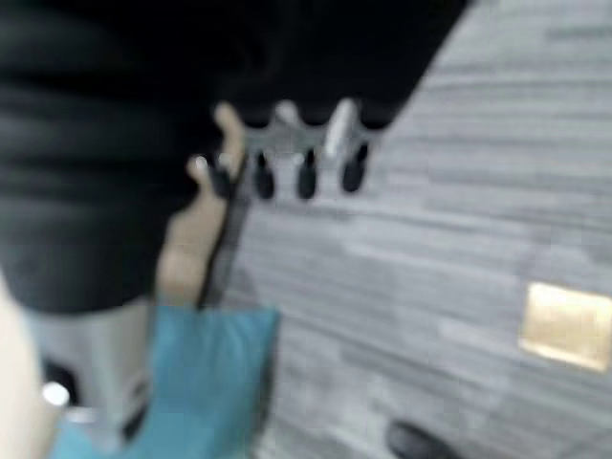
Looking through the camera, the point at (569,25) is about 23.0 in away.
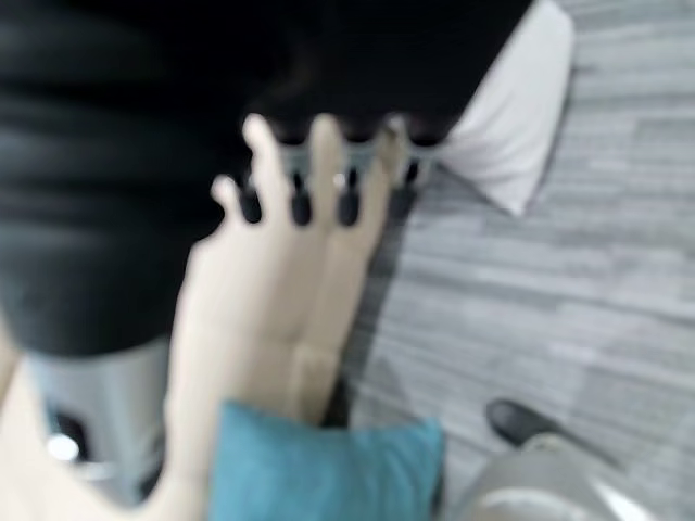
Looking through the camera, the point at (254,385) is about 19.2 in away.
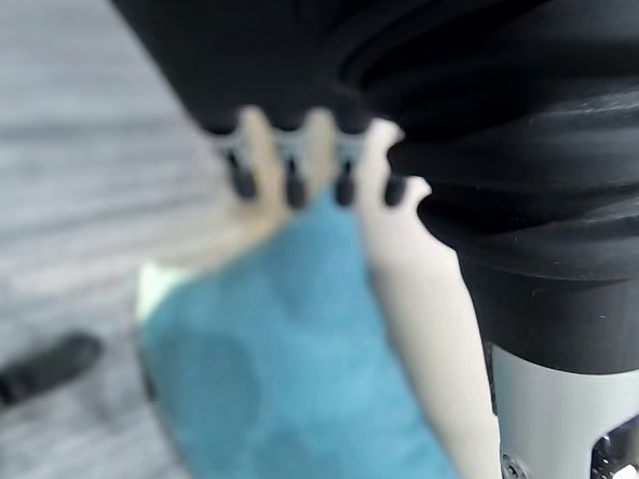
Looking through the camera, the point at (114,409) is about 19.2 in away.
